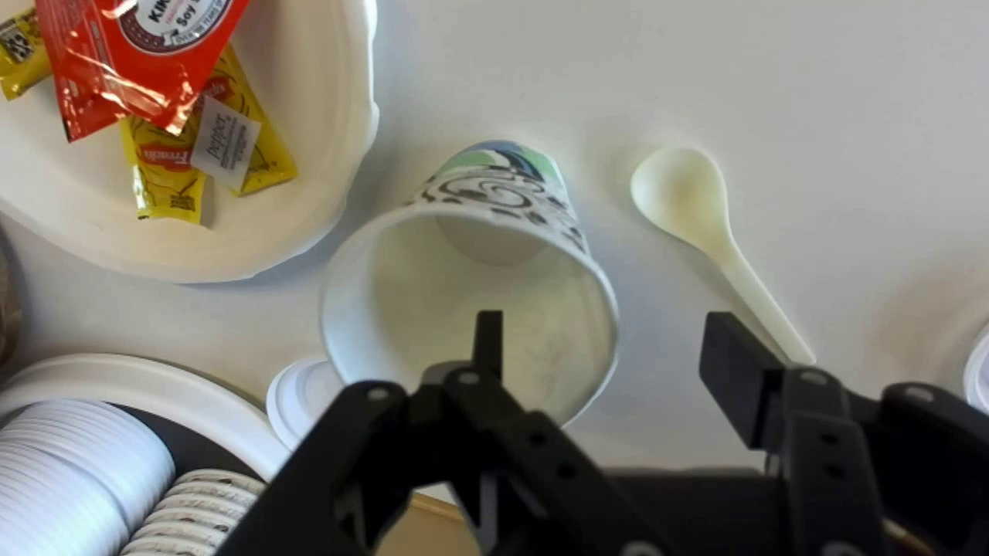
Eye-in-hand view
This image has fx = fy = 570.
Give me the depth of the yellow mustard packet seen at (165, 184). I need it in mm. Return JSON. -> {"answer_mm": 268}
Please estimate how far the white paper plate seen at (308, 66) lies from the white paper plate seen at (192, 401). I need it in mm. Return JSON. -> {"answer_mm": 197}
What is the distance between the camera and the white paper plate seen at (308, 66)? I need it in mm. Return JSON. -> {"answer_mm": 236}
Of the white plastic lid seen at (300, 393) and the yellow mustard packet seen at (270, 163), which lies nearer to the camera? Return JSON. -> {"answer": "yellow mustard packet"}
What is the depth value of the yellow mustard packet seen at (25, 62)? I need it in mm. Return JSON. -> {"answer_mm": 239}
